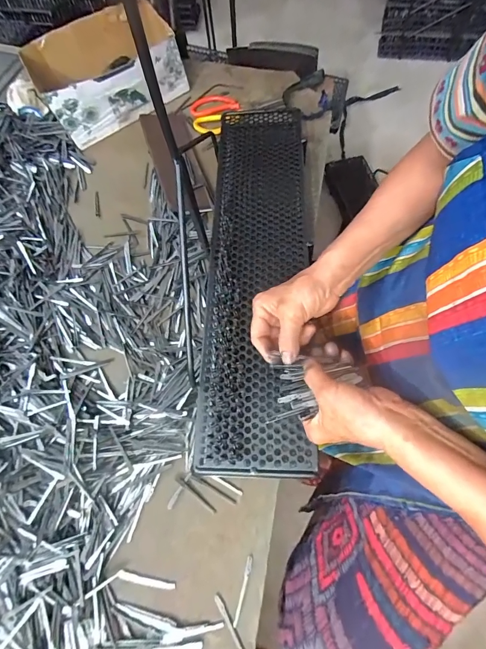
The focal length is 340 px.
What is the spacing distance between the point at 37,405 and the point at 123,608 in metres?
0.275

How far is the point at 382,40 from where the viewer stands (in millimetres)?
1328

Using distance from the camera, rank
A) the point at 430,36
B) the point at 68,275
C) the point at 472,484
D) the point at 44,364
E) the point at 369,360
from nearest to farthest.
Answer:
1. the point at 472,484
2. the point at 369,360
3. the point at 44,364
4. the point at 68,275
5. the point at 430,36

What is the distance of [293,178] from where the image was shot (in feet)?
1.763

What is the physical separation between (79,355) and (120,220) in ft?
0.846

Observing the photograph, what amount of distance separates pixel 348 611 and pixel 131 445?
12.26 inches

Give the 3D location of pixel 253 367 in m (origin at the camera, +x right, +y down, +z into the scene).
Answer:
(0.014, 0.052, 0.431)

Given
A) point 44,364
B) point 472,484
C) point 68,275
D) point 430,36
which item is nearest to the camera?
point 472,484

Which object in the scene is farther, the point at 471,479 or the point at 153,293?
the point at 153,293

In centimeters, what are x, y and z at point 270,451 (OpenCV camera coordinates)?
(3.2, 14.4, 39.8)

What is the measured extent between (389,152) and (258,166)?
40.62 inches

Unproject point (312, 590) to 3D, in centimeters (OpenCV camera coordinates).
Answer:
(7.9, 29.4, 39.3)

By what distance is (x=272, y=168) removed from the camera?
542mm

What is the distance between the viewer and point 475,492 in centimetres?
26.6

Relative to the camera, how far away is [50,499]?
44.4 cm

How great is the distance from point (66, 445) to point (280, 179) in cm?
50.2

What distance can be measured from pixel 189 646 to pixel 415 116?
167.7cm

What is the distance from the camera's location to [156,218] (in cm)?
60.2

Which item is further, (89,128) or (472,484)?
(89,128)

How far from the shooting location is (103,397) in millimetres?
505

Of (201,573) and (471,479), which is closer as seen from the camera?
(471,479)

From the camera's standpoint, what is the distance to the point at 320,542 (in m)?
0.424

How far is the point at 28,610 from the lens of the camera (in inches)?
16.40
